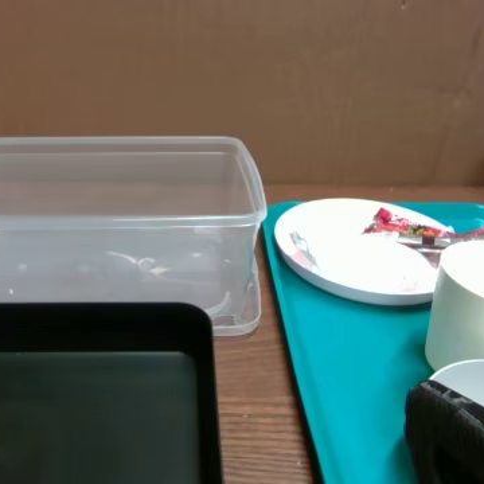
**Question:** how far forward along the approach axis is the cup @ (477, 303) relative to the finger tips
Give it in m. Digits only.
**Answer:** 0.145

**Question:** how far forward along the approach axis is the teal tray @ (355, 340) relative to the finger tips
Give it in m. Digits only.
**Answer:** 0.202

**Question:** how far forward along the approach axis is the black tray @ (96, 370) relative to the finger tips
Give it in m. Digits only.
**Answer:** 0.171

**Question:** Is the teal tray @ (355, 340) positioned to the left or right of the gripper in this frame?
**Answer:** right

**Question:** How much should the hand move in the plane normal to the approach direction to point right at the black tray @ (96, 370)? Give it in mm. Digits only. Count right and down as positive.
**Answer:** -75, +148

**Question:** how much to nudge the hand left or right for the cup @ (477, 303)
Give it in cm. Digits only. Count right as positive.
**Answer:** +16.5

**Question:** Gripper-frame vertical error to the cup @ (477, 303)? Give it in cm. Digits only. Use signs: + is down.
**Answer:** +7.3

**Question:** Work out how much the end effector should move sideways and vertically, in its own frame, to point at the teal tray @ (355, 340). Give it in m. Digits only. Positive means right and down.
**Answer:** +0.122, +0.146

